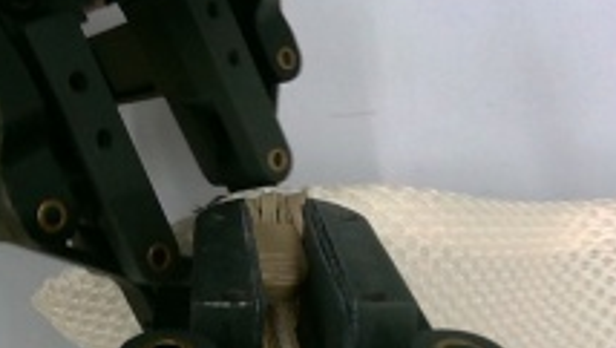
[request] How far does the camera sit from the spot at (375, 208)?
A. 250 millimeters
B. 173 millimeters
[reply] B.
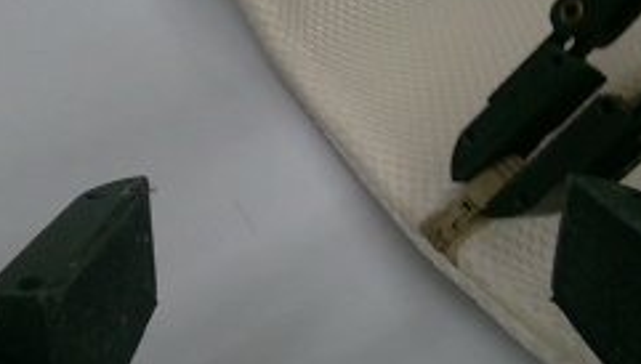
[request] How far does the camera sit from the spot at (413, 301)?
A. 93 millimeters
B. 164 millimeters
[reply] B.
